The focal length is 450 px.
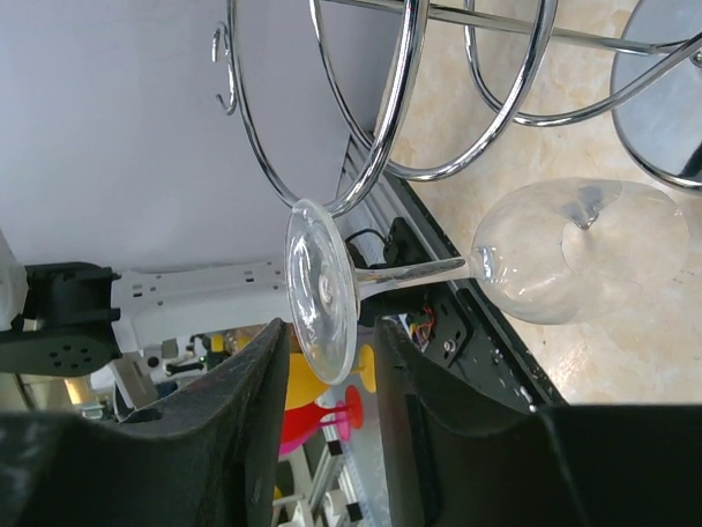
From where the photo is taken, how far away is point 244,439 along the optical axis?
72 millimetres

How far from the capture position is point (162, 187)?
2.270ft

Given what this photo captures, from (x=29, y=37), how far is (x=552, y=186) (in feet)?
1.93

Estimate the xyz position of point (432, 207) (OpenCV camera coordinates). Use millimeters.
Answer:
(95, -66, 532)

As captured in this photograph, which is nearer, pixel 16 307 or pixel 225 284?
pixel 16 307

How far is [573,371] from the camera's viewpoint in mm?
357

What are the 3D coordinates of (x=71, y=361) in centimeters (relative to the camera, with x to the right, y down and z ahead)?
(-24.6, 8.6, 39.0)

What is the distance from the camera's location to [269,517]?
0.328ft

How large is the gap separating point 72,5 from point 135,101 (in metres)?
0.12

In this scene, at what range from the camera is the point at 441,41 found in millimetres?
492

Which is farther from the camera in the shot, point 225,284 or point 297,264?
point 225,284

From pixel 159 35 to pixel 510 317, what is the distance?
523 mm

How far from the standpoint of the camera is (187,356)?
34.93 inches

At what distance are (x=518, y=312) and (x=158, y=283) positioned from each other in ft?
1.12

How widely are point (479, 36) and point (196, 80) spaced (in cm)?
37.2

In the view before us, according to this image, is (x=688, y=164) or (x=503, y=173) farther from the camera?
(x=503, y=173)

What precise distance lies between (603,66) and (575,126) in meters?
0.04

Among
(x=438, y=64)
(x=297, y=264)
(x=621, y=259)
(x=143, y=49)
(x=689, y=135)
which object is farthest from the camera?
(x=143, y=49)

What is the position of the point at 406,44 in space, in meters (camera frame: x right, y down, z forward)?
(0.013, -0.051, 0.106)

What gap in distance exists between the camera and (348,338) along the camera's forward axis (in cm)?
15.1

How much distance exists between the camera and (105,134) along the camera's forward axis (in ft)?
2.00

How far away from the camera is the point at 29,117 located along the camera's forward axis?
1.837 ft

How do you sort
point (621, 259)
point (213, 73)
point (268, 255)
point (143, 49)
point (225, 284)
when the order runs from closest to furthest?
1. point (621, 259)
2. point (225, 284)
3. point (143, 49)
4. point (213, 73)
5. point (268, 255)
